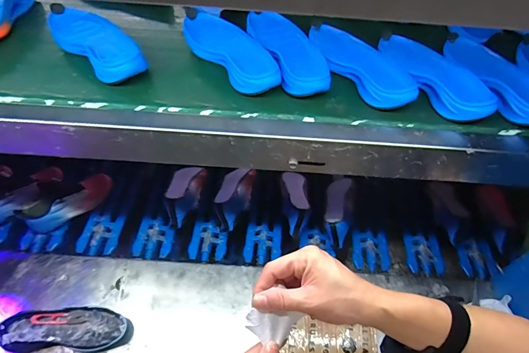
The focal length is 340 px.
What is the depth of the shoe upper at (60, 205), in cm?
88.9
